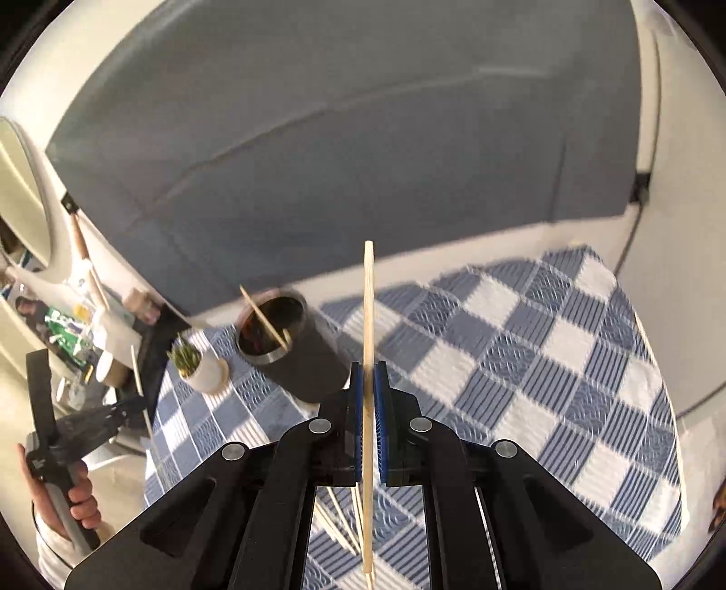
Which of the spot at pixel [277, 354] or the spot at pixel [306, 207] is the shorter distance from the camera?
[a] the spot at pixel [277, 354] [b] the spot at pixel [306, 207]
[a]
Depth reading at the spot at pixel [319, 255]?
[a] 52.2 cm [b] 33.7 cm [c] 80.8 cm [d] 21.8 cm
[a]
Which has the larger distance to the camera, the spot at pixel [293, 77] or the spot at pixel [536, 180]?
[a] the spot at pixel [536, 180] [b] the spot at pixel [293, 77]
[a]
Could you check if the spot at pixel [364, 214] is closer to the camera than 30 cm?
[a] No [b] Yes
[a]
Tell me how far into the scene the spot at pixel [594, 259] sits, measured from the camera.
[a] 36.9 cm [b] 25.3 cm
[a]
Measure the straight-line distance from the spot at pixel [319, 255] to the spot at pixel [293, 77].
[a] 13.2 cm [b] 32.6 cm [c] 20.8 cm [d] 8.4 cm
[b]
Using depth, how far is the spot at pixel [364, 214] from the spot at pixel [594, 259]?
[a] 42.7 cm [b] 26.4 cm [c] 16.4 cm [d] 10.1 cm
[a]
